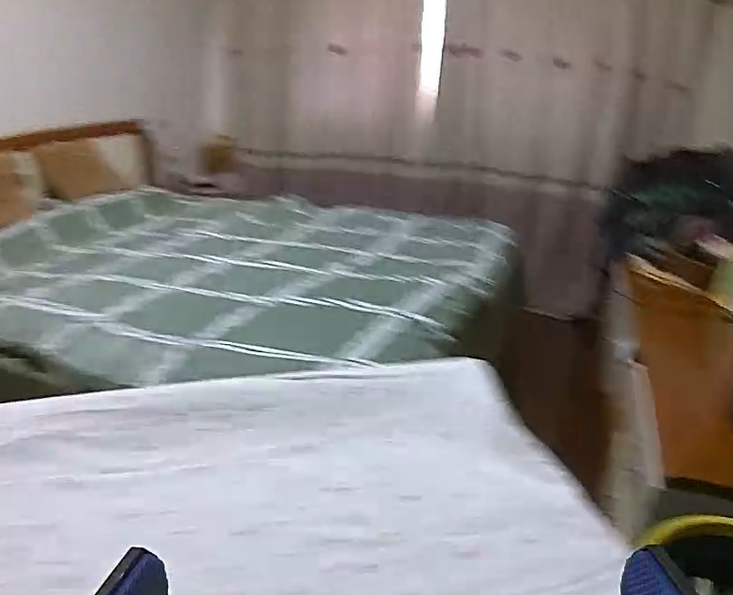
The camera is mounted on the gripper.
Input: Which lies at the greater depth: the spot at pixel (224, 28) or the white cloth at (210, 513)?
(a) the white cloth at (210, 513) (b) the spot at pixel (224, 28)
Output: b
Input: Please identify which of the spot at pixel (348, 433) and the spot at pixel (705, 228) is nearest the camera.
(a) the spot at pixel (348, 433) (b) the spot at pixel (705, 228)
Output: a
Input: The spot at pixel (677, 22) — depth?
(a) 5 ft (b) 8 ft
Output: b
